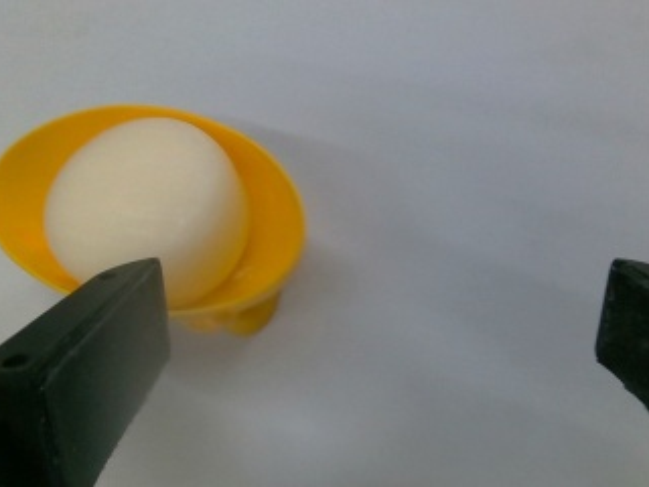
[request] is the white egg near <147, 207> further away than 0.3 m from cam
[reply] Nope
[request] is the orange cup near <278, 228> further away than 0.07 m from cam
[reply] Yep
[request] is pixel <353, 159> further away than 0.39 m from cam
[reply] Nope
[request] is pixel <213, 195> further away than 0.3 m from cam
[reply] Nope
